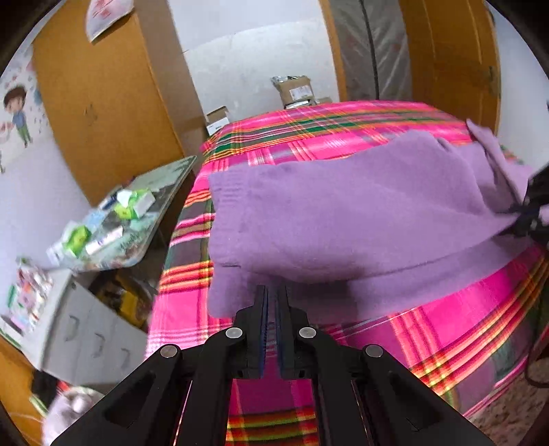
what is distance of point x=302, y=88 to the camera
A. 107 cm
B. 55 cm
A
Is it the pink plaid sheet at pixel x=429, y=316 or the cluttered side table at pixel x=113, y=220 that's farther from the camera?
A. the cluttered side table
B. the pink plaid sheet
A
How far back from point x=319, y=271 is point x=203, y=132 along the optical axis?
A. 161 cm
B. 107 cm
B
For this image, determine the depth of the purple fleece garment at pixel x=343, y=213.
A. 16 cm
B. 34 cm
A
